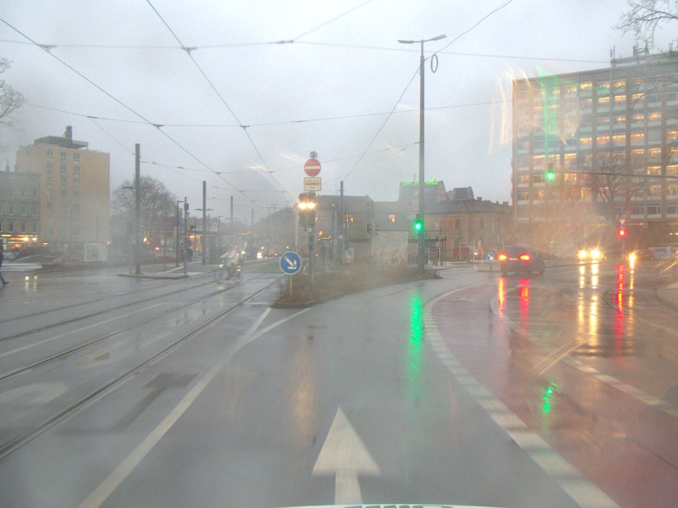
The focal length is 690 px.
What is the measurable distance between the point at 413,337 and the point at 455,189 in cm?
2843

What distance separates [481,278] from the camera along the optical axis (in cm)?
4544

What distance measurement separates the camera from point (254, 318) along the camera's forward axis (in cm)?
1871

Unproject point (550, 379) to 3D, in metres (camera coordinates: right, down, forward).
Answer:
(2.73, 1.55, 8.80)

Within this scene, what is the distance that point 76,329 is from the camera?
13798 millimetres

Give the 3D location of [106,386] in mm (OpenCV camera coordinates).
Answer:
(-2658, 1437, 7960)

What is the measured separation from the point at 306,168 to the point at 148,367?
9.95 m

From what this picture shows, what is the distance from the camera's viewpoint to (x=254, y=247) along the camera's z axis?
1877 centimetres

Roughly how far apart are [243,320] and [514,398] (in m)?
12.0

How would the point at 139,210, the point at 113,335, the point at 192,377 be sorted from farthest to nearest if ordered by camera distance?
the point at 139,210
the point at 113,335
the point at 192,377

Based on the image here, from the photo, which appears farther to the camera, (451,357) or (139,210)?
(139,210)

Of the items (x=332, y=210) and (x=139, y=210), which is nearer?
(x=332, y=210)

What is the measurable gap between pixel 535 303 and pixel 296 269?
29.3 metres

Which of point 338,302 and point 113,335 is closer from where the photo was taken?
point 113,335

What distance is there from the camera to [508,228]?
45168 millimetres

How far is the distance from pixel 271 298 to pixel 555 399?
12.1 m

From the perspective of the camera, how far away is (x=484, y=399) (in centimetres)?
743

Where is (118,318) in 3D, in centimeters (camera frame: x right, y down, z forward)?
(-506, 142, 1596)

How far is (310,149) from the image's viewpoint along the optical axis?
61.7ft

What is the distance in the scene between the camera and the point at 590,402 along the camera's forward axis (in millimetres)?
7313

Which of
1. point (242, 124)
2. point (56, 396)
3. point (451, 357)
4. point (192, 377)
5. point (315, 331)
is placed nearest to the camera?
point (56, 396)

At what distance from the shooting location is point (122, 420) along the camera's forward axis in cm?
649

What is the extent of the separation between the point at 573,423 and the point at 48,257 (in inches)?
1986
